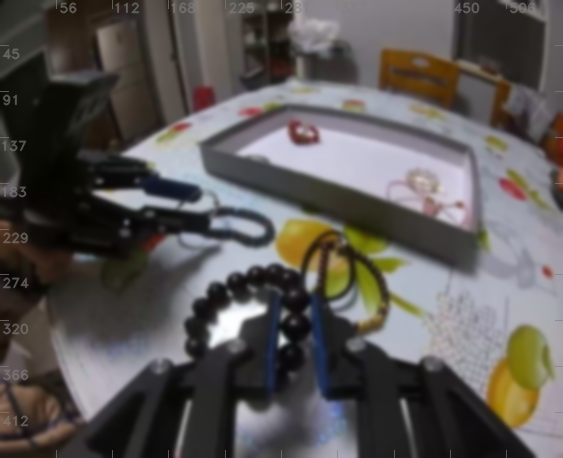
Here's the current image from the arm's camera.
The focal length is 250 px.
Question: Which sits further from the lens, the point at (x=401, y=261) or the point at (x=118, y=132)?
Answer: the point at (x=118, y=132)

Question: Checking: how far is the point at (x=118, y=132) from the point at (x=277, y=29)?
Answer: 243.8 cm

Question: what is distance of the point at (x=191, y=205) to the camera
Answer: 25.0 cm

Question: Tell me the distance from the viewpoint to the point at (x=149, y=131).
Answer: 291.9 cm

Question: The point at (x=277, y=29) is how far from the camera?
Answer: 198.9 cm

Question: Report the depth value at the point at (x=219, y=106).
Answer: 54.3 cm

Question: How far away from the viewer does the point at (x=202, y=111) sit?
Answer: 52.9 cm

